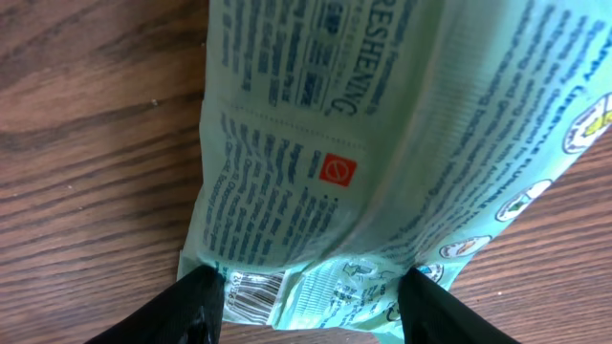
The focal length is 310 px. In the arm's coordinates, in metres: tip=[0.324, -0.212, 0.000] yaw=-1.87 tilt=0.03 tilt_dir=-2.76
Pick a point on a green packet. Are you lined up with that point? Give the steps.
Green packet: at (403, 114)
Where the gripper would land: (304, 282)
Gap right in the image ≈ 0.019 m
Gap up in the image ≈ 0.056 m
Image right, in the arm's axes = (cos(yaw), sin(yaw)) = (cos(-1.87), sin(-1.87)) = (-0.295, -0.956)
Image up, in the arm's axes = (-sin(yaw), cos(yaw)) = (0.956, -0.295)
Move = gap right × image right + gap up × image up = 0.019 × (-0.295, -0.956) + 0.056 × (0.956, -0.295) = (0.048, -0.035) m
Target = tip + move = (0.324, -0.212) + (0.048, -0.035) = (0.372, -0.247) m
Length of the move = √(0.048² + (-0.035)²) = 0.059 m
Lined up (within 0.02 m)? 0.059 ≥ 0.02, so no
